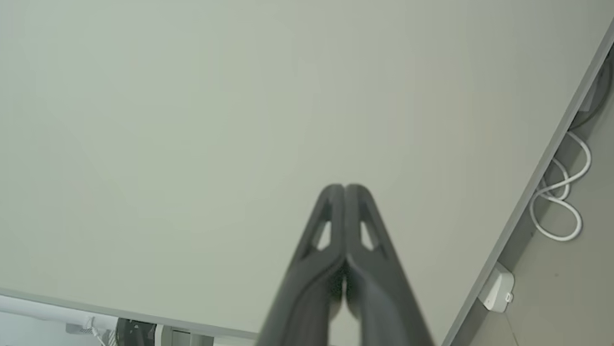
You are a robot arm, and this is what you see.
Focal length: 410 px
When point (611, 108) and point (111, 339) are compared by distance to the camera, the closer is point (611, 108).
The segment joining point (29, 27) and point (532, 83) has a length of 80.2 cm.
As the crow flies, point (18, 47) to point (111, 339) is 75.1 cm.
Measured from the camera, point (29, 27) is 65.5 cm away.
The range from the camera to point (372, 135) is 71.2 cm.
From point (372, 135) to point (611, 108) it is 42.5 cm.
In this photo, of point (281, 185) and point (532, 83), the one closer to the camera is point (532, 83).
